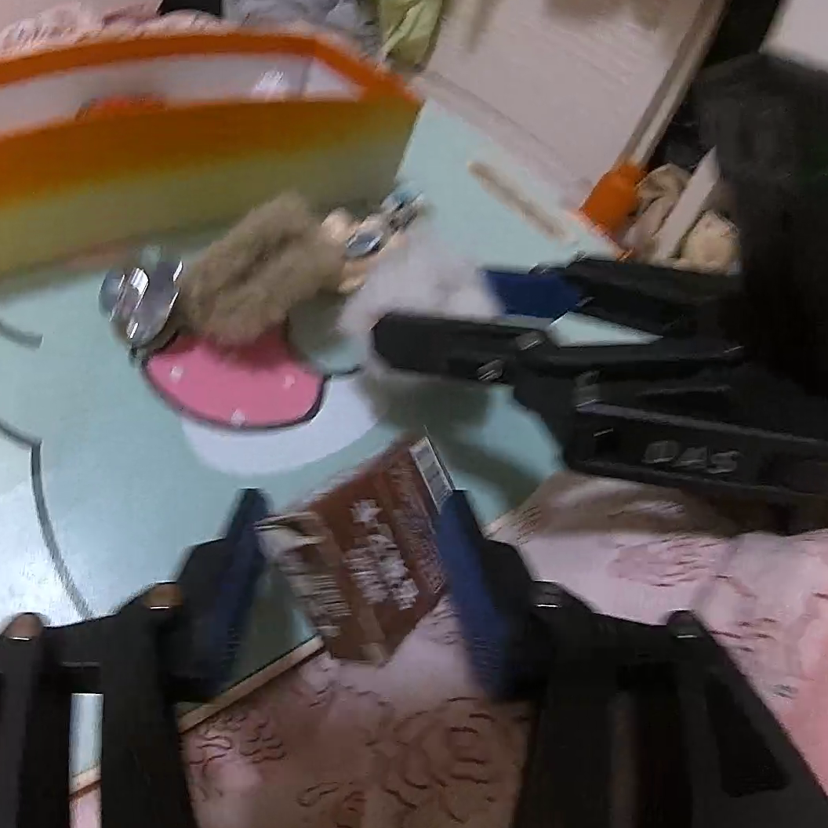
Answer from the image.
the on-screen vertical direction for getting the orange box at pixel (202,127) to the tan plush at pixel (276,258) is down
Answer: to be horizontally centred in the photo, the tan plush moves right.
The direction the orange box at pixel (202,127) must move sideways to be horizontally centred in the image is right.
